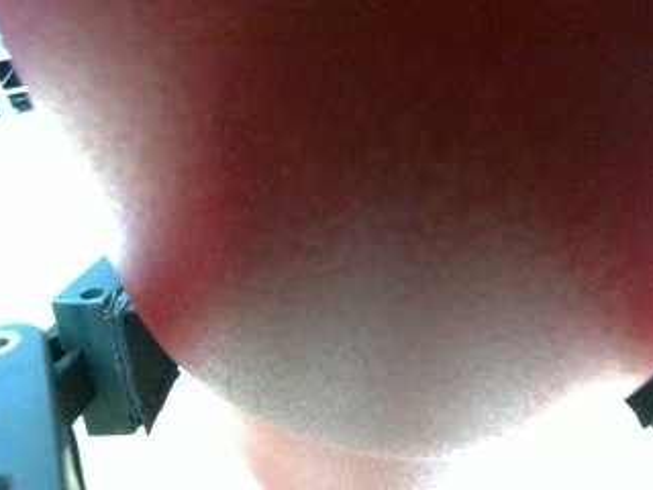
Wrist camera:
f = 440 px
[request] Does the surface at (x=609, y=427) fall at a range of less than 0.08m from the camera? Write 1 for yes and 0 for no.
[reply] 0
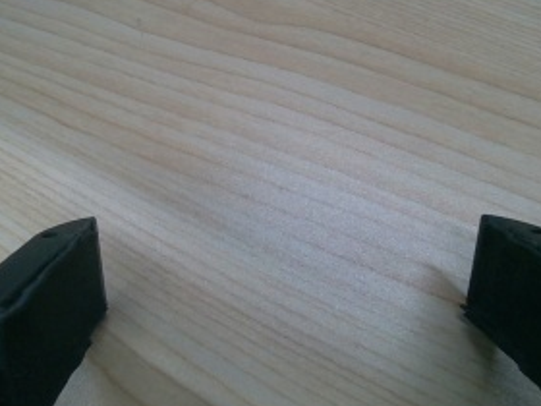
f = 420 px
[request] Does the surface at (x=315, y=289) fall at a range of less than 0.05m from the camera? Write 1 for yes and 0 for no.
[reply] 0
